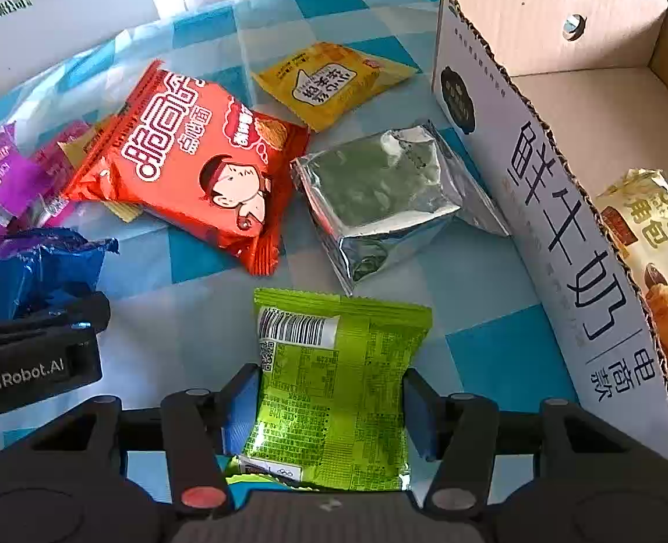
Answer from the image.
> how far away is the counter seen at (204, 282) from the camera in this shot
Reply in plain English.
About 19.6 cm from the camera.
> I need to know which is nearer the camera, the box seen at (565, 235) or the point at (371, 3). Reply in plain English.
The box seen at (565, 235) is the nearer one.
> Could you estimate how far the green packet seen at (335, 387) is from the camera? Reply in plain English.
Roughly 13.7 cm.
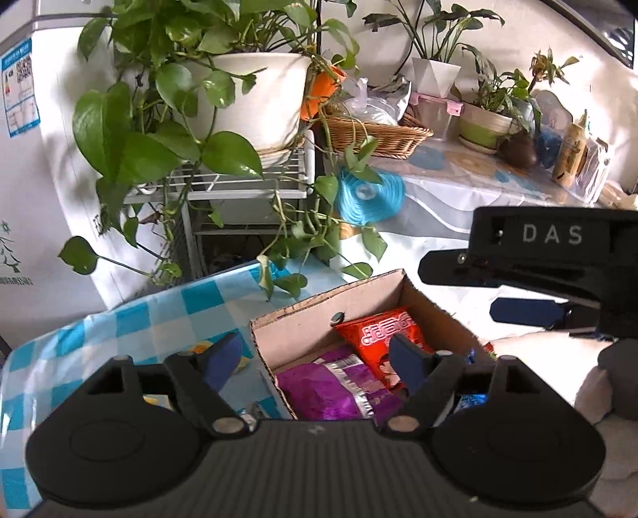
> how far away is the large potted vine seen at (247, 100) from the camera in this shot
Reply in plain English.
About 28.0 cm from the camera.
> I need to know which is nearer the camera, the purple packet seen at (327, 387) or the point at (305, 108). Reply in plain English.
The purple packet seen at (327, 387) is the nearer one.
> Could you estimate how far the red snack packet seen at (379, 331) is from the camera? Reply in plain English.
Roughly 30.6 cm.
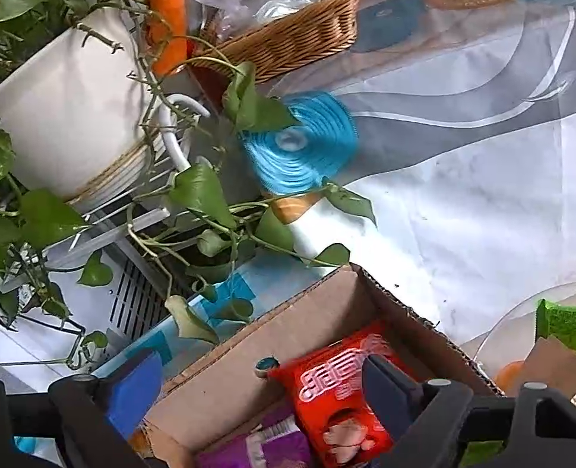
> how far away is the purple packet seen at (258, 451) from the camera in this shot
Reply in plain English.
About 26.5 cm from the camera.
> I need to know which is nearer the camera, the draped table seen at (543, 121) or the red snack packet seen at (335, 394). Reply in plain English.
The red snack packet is the nearer one.
> Could you estimate how far the open cardboard box seen at (240, 341) is from the camera? Reply in plain English.
Roughly 29.8 cm.
